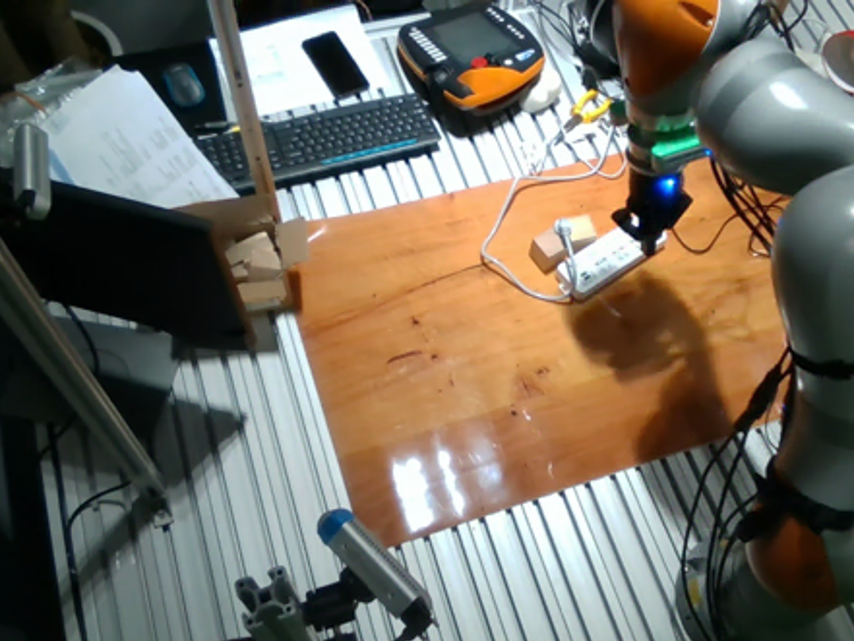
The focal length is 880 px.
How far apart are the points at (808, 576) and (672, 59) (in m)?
0.61
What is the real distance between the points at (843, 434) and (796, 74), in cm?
37.0
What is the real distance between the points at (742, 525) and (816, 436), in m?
0.15
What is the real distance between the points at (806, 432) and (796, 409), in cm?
2.8
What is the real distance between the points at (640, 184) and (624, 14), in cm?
25.3
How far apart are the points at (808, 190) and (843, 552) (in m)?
0.39
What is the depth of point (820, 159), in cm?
89.0
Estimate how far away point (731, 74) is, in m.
0.92
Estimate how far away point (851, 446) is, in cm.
89.3
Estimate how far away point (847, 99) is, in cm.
88.8
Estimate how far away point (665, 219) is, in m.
1.29
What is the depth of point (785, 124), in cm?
88.6
